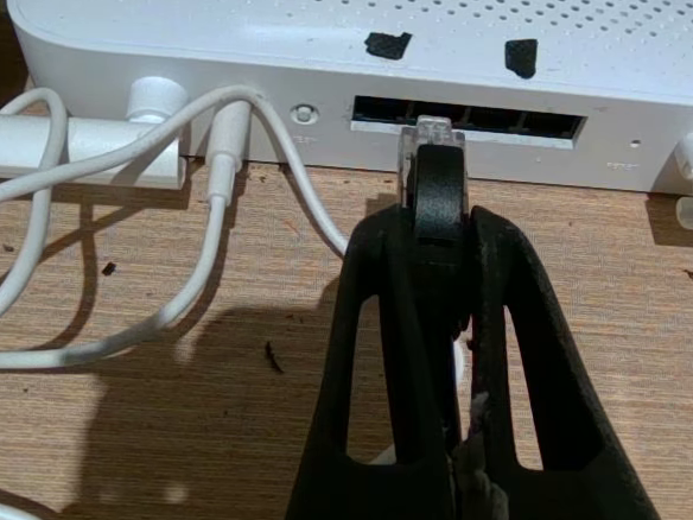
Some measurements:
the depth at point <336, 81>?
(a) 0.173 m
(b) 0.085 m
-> (a)
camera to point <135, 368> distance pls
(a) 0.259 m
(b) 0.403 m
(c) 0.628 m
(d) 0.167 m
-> (d)
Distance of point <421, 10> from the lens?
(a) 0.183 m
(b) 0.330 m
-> (a)
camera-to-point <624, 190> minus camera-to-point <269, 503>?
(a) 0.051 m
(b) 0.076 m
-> (a)
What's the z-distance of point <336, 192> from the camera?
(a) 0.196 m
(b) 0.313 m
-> (a)
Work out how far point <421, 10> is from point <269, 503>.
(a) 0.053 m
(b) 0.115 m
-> (b)
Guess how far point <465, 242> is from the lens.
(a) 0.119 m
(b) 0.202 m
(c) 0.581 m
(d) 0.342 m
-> (a)
